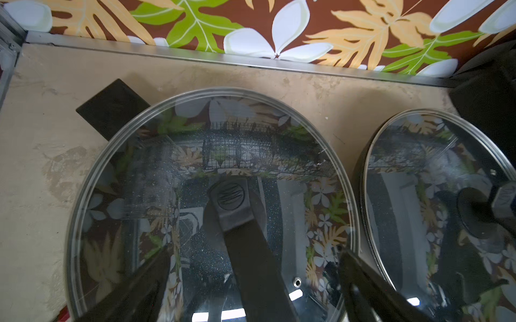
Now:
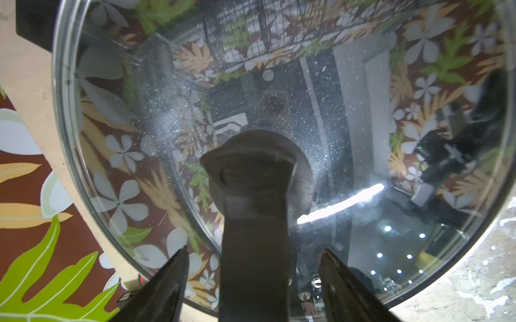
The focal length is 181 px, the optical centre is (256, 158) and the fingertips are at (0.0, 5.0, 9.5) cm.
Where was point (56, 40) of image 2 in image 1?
[119, 132]
